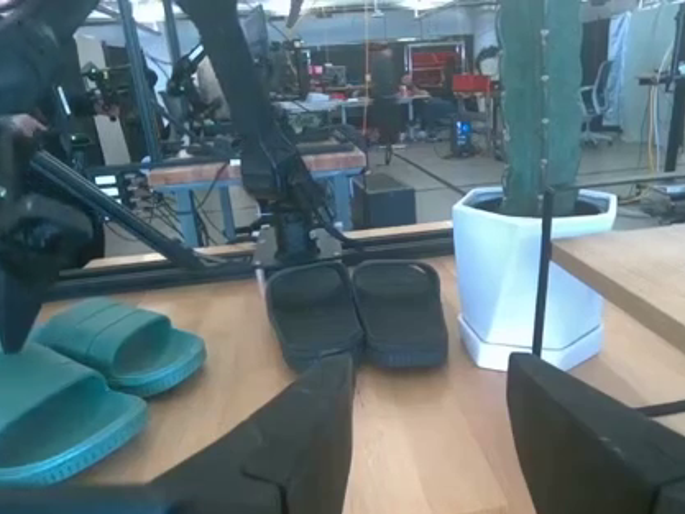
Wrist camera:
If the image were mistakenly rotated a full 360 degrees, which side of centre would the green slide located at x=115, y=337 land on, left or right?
Left.
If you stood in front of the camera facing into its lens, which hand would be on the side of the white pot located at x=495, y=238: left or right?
Left.
